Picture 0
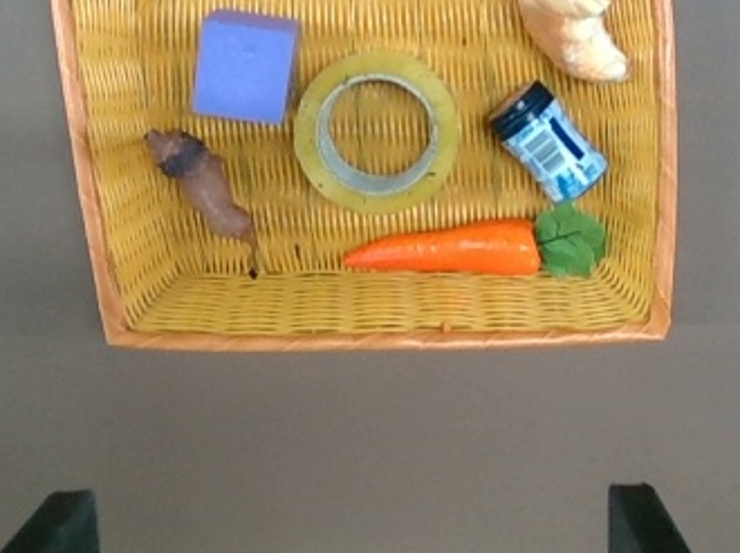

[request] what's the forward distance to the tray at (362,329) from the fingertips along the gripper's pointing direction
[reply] About 43.3 centimetres.
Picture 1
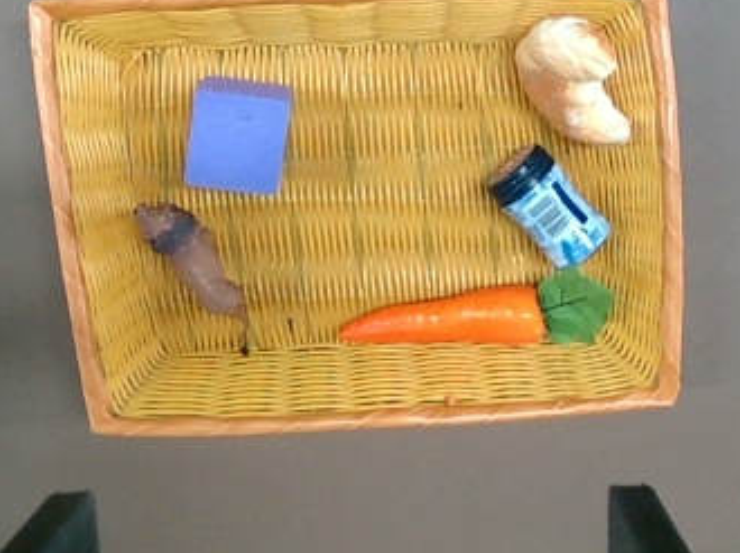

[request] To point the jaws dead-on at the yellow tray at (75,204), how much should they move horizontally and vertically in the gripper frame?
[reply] Left by 19.7 centimetres and up by 0.3 centimetres.
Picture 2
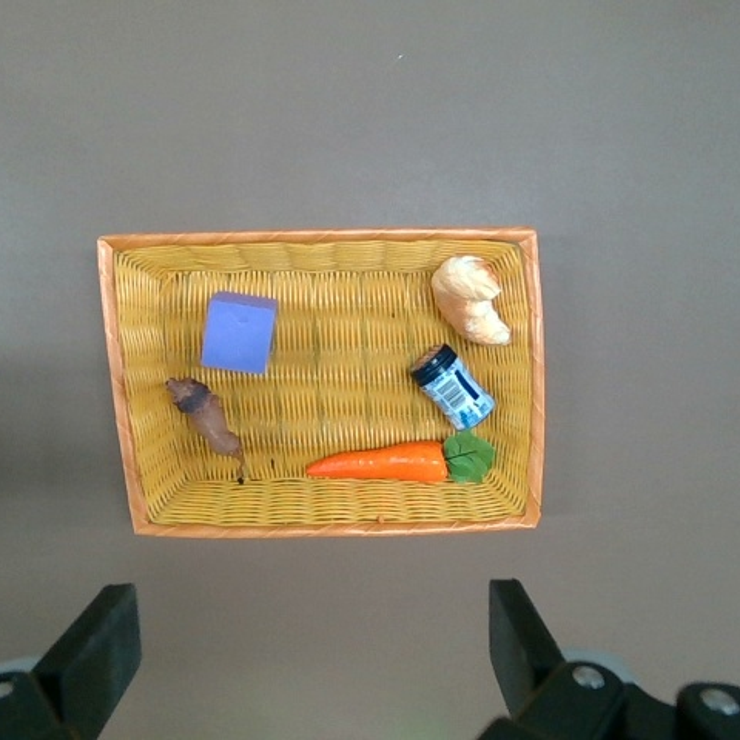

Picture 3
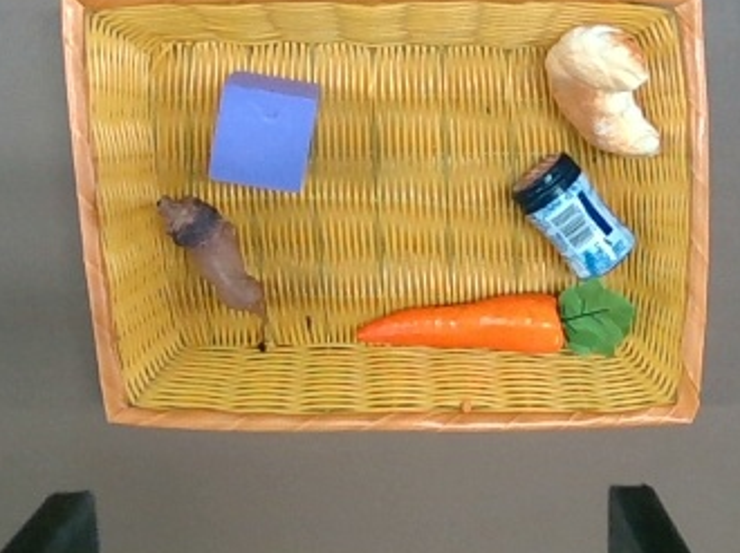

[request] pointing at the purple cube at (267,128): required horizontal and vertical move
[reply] Left by 7.5 centimetres and up by 5.1 centimetres.
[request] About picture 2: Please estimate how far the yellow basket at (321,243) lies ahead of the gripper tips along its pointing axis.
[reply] About 38.6 centimetres.
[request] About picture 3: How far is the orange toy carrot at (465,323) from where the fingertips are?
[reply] About 43.9 centimetres.
